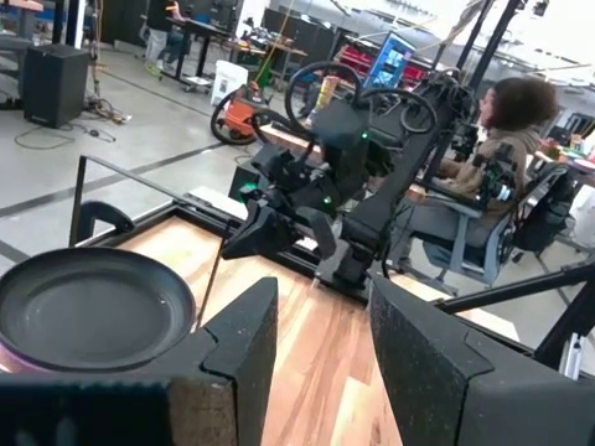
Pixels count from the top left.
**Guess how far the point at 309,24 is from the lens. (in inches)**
roughly 181.2 in

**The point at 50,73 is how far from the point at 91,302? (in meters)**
roughly 3.239 m

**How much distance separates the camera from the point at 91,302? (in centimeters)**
roughly 44.6 cm

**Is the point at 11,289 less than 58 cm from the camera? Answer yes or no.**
yes

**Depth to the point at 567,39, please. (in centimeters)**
roughly 411.7 cm

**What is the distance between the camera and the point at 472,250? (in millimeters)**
roughly 1824 mm

